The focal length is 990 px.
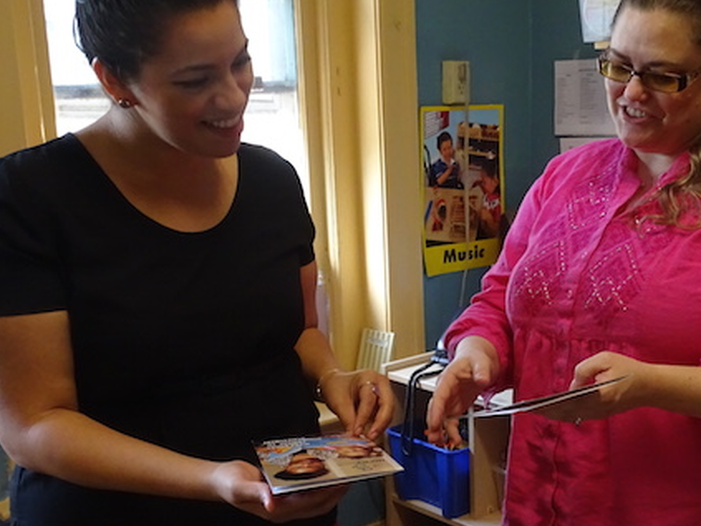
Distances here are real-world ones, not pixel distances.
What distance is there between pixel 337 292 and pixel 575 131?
2.60ft

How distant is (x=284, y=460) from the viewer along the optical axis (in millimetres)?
1081

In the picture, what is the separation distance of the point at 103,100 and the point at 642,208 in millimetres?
1446

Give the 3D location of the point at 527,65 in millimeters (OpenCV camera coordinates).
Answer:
(514, -568, 2864)

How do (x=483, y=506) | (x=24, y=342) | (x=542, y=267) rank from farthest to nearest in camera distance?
(x=483, y=506) > (x=542, y=267) > (x=24, y=342)

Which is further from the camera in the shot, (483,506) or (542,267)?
(483,506)

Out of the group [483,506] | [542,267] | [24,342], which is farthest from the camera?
[483,506]

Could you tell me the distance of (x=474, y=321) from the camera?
1.39 m

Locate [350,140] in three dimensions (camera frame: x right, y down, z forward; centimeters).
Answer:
(0, -32, 264)

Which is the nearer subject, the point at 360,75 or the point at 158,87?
the point at 158,87

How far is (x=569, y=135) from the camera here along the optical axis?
2.75 meters

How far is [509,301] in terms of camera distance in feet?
4.33

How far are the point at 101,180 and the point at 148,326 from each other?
0.17 metres

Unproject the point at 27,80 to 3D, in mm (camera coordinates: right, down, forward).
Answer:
(-661, -374, 2160)

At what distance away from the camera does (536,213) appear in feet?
4.52

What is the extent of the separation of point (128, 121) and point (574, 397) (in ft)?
1.94

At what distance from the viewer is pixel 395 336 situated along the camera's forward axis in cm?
264

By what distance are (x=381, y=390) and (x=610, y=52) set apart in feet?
1.69

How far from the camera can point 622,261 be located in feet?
3.83

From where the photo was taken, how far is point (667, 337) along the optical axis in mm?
1119

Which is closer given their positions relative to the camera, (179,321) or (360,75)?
(179,321)

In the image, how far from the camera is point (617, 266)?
3.84 feet

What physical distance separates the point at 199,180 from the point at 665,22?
22.8 inches
